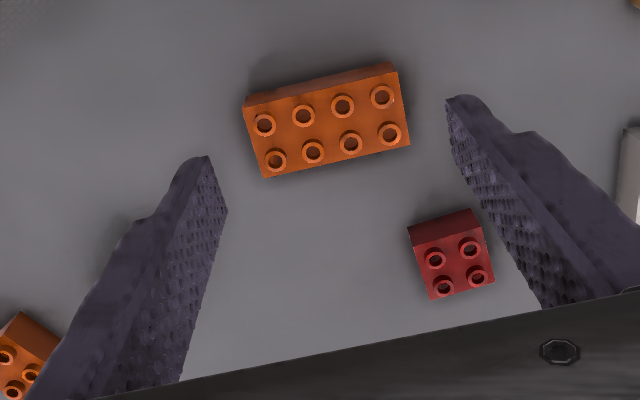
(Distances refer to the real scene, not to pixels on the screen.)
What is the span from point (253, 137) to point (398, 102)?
0.199 ft

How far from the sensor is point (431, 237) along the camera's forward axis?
0.26m

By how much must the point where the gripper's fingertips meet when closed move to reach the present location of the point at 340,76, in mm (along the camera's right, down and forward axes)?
(4, -36, 30)

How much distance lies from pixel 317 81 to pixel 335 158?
33 mm

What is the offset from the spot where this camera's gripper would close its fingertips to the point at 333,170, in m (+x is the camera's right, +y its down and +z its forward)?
(0.002, 0.002, 0.055)

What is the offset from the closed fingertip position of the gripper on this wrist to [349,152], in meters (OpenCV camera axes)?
(0.008, -0.004, 0.026)

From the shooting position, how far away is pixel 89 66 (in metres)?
0.24

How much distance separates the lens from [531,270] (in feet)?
0.42

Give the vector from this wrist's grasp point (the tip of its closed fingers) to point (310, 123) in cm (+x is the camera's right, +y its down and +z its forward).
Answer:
(-0.8, -1.5, 2.1)

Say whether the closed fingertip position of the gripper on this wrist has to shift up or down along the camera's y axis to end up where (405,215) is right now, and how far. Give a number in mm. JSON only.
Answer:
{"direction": "down", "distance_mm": 23}

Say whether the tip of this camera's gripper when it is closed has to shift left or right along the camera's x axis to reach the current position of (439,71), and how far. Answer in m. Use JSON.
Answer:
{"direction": "right", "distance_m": 0.047}

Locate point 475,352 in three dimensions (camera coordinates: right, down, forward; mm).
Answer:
(20, 19, 73)

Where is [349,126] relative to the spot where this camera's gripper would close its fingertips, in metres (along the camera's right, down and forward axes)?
(0.008, -0.015, 0.026)

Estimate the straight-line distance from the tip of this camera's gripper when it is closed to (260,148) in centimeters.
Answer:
4.2

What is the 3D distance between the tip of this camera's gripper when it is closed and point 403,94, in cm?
5.9

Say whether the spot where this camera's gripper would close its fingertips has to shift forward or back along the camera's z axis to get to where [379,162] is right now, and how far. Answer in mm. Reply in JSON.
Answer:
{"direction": "forward", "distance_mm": 54}

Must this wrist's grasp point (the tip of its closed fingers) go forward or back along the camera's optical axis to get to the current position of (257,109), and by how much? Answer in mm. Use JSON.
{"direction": "forward", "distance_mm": 22}

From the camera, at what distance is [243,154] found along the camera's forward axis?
0.848ft

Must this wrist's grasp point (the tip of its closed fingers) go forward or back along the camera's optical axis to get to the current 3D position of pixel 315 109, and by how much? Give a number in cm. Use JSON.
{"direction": "forward", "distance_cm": 2.2}

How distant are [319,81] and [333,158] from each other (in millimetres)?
33
